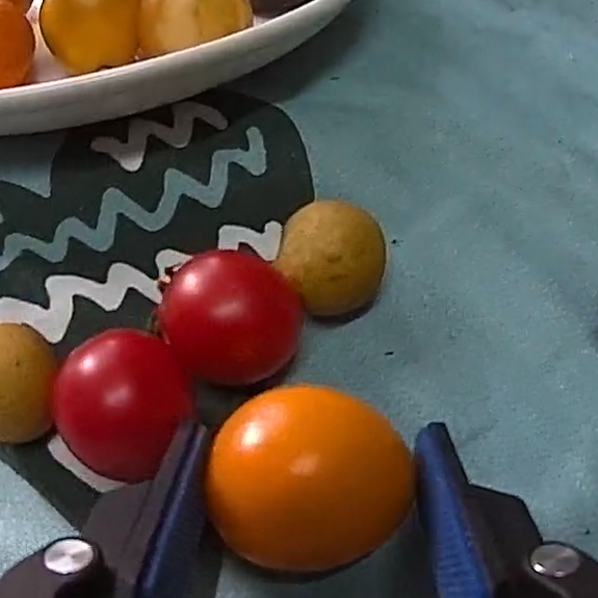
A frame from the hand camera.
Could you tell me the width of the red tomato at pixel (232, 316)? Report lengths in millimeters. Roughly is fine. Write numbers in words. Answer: thirty-one millimetres
